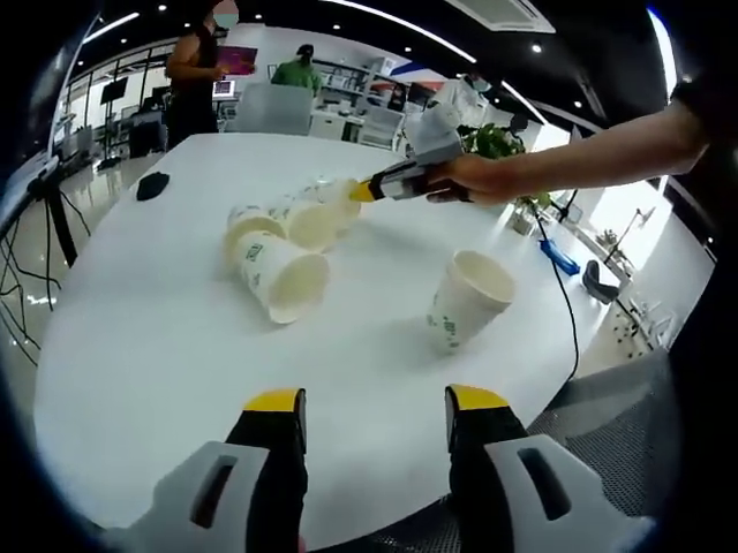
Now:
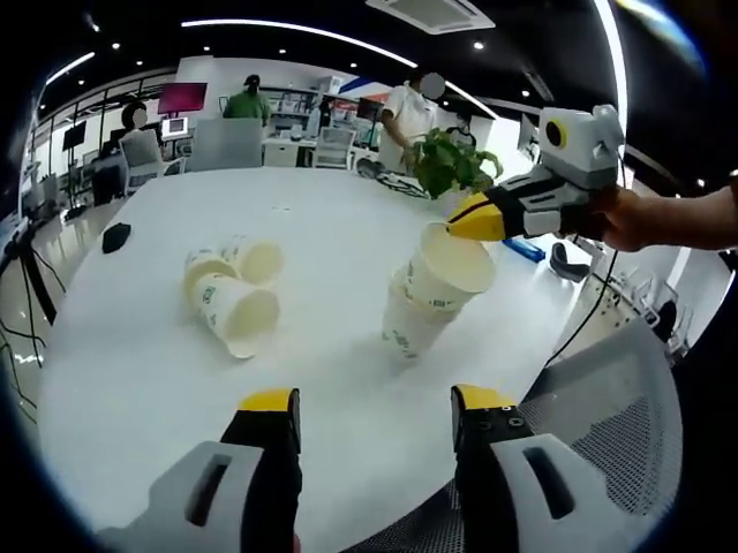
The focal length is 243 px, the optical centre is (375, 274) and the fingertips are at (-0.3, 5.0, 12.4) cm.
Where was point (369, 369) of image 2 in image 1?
[412, 351]
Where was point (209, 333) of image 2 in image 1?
[247, 292]
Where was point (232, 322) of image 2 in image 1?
[277, 284]
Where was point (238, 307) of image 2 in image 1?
[286, 270]
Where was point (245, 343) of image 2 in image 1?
[288, 308]
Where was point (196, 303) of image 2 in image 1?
[236, 259]
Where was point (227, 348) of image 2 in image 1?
[267, 311]
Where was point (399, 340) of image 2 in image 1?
[447, 326]
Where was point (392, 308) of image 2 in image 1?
[444, 295]
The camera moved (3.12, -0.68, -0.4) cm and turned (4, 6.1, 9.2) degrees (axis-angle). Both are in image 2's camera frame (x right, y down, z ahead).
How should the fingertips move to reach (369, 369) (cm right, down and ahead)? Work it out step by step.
Match in image 1: (412, 351)
Lens distortion: too large to triangulate
Estimated depth ≈ 24.3 cm
Right of the camera ≈ -0.6 cm
Down from the camera ≈ 10.0 cm
Offset = (right, down, depth) − fingertips = (-0.6, 10.0, 24.3) − (-0.3, 5.0, 12.4) = (-0.3, 5.0, 11.9) cm
Is that point where the fingertips would close? no
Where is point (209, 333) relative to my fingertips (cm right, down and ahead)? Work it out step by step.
Match in image 1: (247, 292)
Lens distortion: too large to triangulate
Estimated depth ≈ 22.1 cm
Right of the camera ≈ -18.8 cm
Down from the camera ≈ 6.7 cm
Offset = (right, down, depth) − fingertips = (-18.8, 6.7, 22.1) − (-0.3, 5.0, 12.4) = (-18.5, 1.7, 9.7) cm
Is that point where the fingertips would close? no
